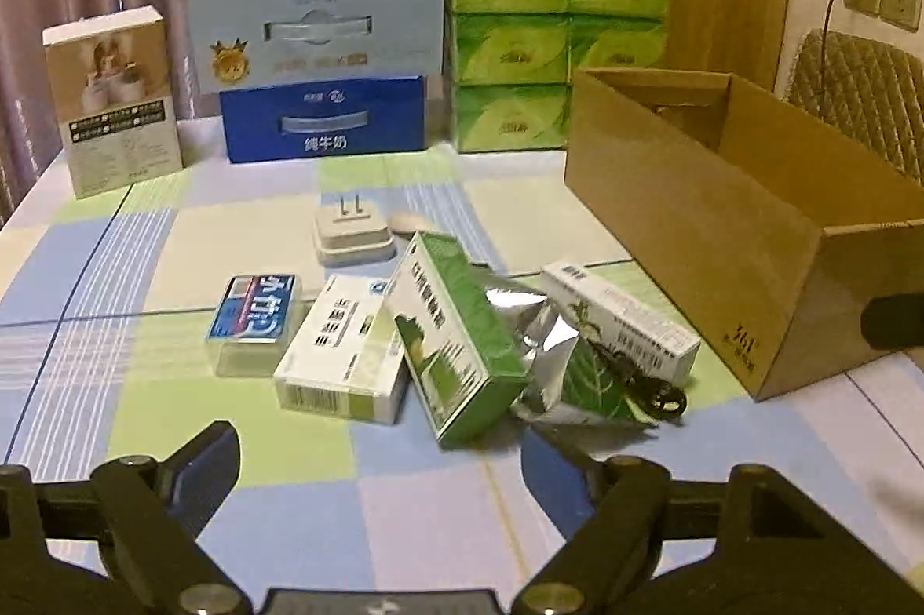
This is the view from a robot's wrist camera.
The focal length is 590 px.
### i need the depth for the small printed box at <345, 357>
Looks like 34.7 cm.

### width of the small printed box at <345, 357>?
Roughly 6.9 cm.

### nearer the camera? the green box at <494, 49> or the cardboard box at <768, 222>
The cardboard box.

